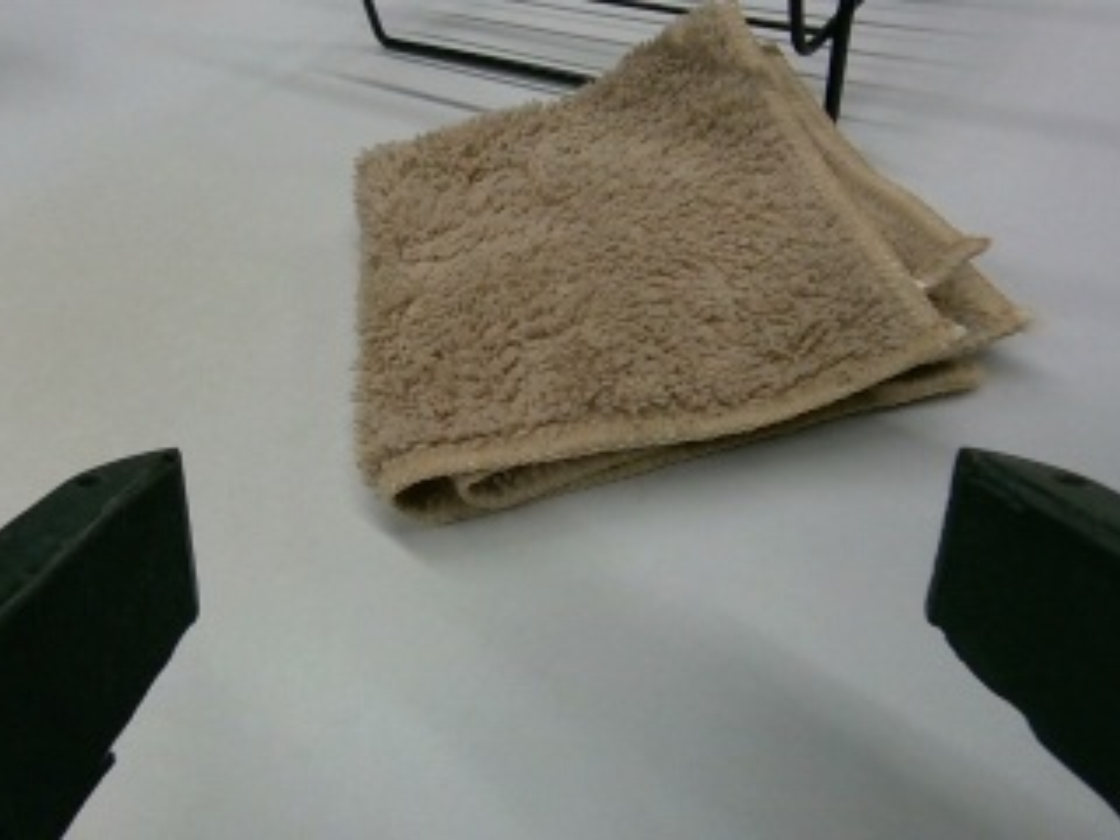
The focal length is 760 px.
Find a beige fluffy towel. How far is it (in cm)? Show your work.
Pixel: (663, 288)
Edges: (359, 321), (891, 183)
Size in the image = sqrt((891 - 359)^2 + (321 - 183)^2) = 550 px
Real size: about 13.1 cm
Distance = focal length * real size / size in the image = 760 * 13.1 / 550 = 18.1 cm
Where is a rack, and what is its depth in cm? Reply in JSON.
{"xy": [547, 75], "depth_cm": 28.0}
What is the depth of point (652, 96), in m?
0.21
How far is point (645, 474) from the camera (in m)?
0.16
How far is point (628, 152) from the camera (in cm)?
20.8
